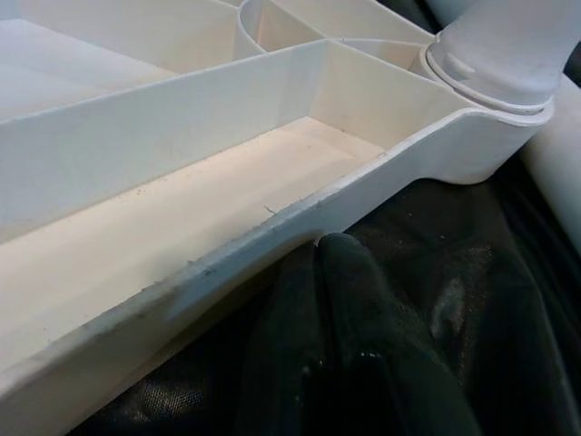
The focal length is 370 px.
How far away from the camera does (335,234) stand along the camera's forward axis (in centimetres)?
8.4

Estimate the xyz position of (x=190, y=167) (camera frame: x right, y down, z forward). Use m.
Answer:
(-0.039, -0.018, 0.139)

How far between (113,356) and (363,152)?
12.9 centimetres

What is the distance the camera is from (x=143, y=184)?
12.9 cm

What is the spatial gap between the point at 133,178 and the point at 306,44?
0.086 meters

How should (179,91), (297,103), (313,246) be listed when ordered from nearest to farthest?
(313,246)
(179,91)
(297,103)

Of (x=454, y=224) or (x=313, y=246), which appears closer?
(x=313, y=246)

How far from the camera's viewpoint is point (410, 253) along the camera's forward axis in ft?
0.401

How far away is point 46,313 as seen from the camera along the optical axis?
3.68 inches

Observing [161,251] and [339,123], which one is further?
[339,123]

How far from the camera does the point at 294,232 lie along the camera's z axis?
83 millimetres

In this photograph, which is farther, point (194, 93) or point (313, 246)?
point (194, 93)

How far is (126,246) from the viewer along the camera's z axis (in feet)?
0.363

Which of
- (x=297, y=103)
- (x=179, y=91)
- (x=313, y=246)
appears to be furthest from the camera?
(x=297, y=103)

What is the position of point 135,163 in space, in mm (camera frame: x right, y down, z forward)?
(-52, -17, 122)

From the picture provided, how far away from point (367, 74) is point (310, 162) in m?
0.044

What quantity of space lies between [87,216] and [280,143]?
0.265 feet

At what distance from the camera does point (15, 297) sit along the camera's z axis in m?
0.095

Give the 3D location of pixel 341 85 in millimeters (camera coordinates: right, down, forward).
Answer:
(22, -57, 164)

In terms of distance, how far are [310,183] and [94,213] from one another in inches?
3.03

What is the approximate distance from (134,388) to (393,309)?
63 mm

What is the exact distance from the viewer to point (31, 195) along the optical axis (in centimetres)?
10.3

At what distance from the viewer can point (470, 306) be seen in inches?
4.31
